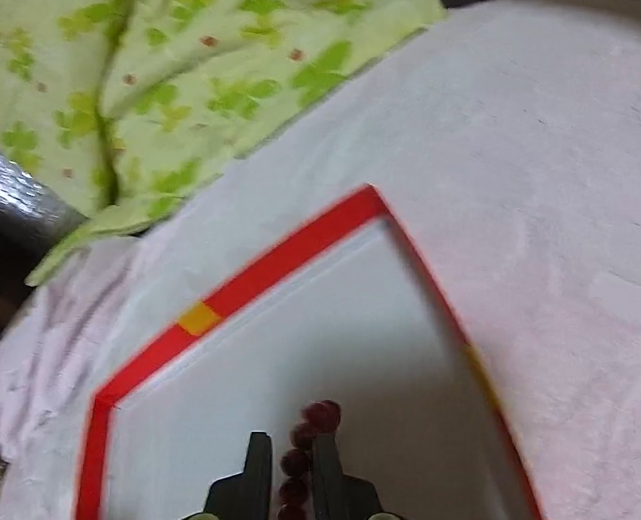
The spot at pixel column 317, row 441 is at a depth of 10.9 cm.
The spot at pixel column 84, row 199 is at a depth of 71.4 cm.
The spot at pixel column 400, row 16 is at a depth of 43.0 cm.
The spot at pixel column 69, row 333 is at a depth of 44.0 cm.
